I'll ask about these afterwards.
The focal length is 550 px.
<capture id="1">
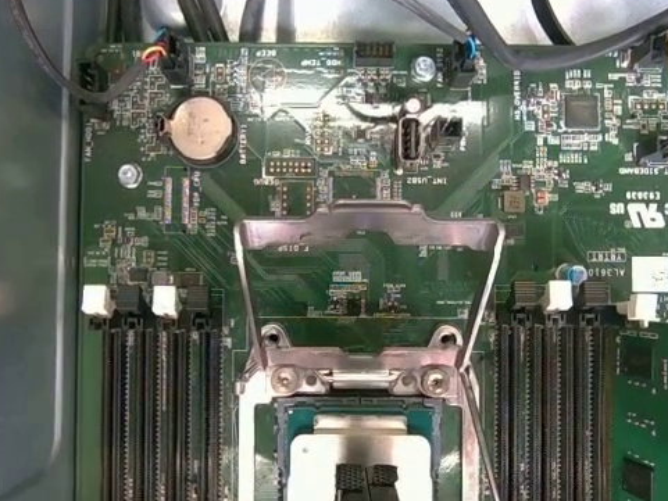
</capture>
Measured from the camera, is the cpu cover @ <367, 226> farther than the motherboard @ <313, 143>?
No

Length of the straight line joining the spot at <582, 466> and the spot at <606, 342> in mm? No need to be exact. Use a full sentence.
The distance separating the spot at <582, 466> and the spot at <606, 342> is roughly 40 mm.

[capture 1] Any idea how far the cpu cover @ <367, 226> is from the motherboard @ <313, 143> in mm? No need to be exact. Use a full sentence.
The distance of the cpu cover @ <367, 226> from the motherboard @ <313, 143> is about 66 mm.

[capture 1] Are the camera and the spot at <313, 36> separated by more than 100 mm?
Yes

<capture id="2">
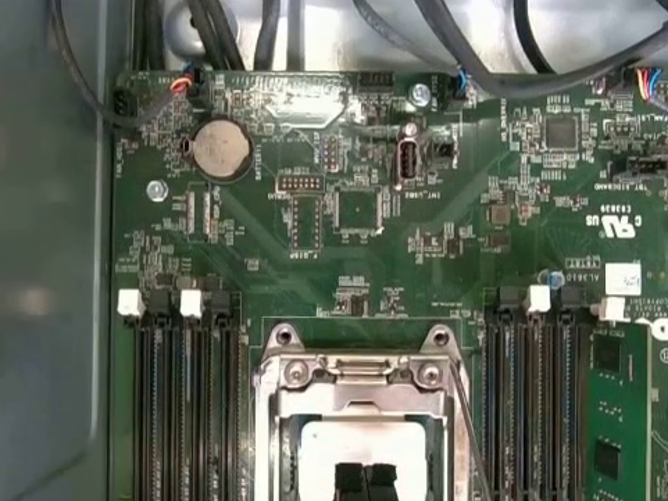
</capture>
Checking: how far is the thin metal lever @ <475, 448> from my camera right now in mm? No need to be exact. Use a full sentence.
The thin metal lever @ <475, 448> has a depth from the camera of 191 mm.

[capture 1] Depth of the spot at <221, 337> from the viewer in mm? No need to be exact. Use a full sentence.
The distance between the lens and the spot at <221, 337> is 174 mm.

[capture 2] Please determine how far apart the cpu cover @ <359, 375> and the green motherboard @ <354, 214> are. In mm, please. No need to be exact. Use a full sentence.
The cpu cover @ <359, 375> and the green motherboard @ <354, 214> sit about 57 mm from each other.

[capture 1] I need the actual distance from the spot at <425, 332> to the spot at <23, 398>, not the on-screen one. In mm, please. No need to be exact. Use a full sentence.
Measured in 3D, the distance from the spot at <425, 332> to the spot at <23, 398> is 118 mm.

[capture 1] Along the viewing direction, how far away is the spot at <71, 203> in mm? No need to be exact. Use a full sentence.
Judging by eye, the spot at <71, 203> is 175 mm from the camera.

